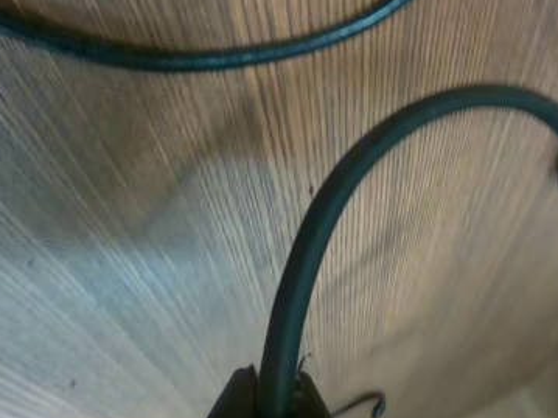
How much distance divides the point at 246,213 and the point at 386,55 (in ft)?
0.251

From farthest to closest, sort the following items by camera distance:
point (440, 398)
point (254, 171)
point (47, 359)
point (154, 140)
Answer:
point (440, 398)
point (47, 359)
point (254, 171)
point (154, 140)

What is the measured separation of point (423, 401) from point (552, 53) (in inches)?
19.75

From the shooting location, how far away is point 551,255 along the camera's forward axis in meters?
0.387

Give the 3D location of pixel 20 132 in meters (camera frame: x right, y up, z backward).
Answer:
(-0.067, 0.020, -0.131)

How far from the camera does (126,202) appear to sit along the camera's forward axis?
0.164 metres

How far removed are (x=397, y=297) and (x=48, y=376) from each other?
0.204 m

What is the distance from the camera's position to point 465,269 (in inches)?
13.16

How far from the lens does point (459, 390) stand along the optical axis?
2.113ft

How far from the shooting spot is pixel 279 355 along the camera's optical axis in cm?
8.5

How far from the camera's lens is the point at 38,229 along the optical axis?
157mm

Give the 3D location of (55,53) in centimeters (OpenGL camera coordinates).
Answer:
(-5.3, 3.7, -11.9)

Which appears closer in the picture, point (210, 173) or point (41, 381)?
point (210, 173)

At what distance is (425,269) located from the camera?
0.307 meters

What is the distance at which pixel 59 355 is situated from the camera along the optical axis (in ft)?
0.700

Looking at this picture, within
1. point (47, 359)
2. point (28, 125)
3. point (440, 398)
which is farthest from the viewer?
point (440, 398)

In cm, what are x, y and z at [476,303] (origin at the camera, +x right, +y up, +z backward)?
(15.7, -7.5, -39.9)

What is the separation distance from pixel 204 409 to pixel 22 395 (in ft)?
0.442

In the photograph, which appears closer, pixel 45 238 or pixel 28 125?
pixel 28 125

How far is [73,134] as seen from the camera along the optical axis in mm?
137

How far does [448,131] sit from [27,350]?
7.65 inches

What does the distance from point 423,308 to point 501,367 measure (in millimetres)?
369
